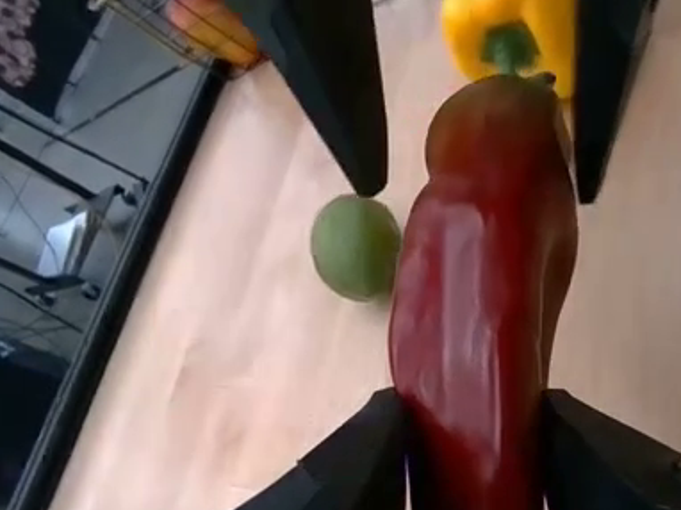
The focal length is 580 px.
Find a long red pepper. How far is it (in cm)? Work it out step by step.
Location: (487, 264)
Endpoints: (390, 353), (547, 360)
Size in the image = sqrt((547 - 390)^2 + (360 - 353)^2) = 157 px
Physical size ≈ 2.7 cm
Distance from the camera = focal length * physical size / size in the image = 580 * 2.7 / 157 = 10.0 cm
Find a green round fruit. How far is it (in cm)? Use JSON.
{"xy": [355, 236], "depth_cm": 27.8}
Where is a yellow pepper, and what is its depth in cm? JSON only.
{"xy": [510, 34], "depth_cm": 25.3}
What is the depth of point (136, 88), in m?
3.875
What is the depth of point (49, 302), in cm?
289.0
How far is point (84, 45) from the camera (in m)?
4.940
